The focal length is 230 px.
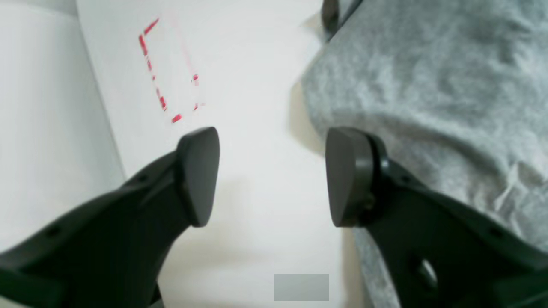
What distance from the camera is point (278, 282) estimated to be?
279 mm

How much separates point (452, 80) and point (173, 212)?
20.1cm

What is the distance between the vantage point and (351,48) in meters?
0.20

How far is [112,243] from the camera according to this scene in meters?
0.06

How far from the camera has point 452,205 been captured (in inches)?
2.38

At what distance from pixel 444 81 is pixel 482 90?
0.03m

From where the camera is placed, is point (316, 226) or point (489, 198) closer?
point (489, 198)

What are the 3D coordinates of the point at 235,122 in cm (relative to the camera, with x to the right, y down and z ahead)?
(-5.4, -4.2, 29.0)

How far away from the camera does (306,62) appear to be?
0.780 ft

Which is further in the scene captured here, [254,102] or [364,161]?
[254,102]

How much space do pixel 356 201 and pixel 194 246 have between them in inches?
12.61

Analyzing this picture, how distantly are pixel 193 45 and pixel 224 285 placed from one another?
0.33 m

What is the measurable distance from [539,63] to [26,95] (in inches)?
28.85

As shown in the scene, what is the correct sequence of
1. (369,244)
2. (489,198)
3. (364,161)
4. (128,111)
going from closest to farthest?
(364,161) < (489,198) < (369,244) < (128,111)

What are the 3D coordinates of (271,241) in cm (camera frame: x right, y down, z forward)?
(-0.8, 10.2, 27.9)

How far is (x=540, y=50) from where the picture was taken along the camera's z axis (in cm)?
14.8

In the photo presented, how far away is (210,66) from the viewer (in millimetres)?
302

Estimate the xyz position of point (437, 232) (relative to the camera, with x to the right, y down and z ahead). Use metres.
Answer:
(0.042, 0.020, 0.061)

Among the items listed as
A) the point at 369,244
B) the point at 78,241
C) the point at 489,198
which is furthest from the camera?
the point at 369,244

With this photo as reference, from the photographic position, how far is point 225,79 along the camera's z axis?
0.29m

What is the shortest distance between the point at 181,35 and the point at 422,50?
29.7cm

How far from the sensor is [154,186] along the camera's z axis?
0.07 m

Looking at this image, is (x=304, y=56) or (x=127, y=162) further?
(x=127, y=162)
